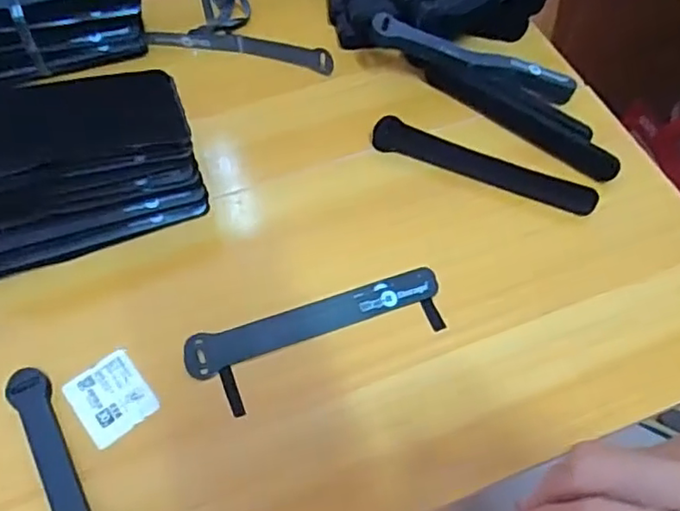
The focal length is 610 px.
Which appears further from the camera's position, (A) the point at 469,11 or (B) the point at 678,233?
(A) the point at 469,11

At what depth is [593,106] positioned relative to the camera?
1.899ft

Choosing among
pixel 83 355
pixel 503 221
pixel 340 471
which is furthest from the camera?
pixel 503 221

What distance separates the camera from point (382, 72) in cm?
60.0

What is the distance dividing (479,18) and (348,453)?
1.396ft

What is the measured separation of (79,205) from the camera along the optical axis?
484mm

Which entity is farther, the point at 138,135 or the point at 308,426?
the point at 138,135

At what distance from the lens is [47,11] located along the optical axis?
567 mm

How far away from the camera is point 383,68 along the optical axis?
1.977 feet

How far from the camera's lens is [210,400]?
441 mm

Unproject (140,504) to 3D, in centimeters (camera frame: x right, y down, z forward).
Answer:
(-13.1, 16.3, 40.3)

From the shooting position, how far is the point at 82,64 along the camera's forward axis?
1.985 feet

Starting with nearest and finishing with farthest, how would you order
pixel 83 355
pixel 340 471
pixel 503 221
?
pixel 340 471, pixel 83 355, pixel 503 221

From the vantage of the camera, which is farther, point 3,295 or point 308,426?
point 3,295

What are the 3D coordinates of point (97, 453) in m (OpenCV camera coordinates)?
(-0.166, 0.136, 0.422)

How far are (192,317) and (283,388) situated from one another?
0.109 meters

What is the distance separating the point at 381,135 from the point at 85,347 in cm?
30.7

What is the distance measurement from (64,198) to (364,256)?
25.2cm

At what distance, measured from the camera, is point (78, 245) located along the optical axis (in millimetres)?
500

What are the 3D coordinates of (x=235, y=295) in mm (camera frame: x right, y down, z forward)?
(-90, 34, 526)

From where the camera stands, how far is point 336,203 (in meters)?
0.572

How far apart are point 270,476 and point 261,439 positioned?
1.01 inches

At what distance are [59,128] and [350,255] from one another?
260 mm
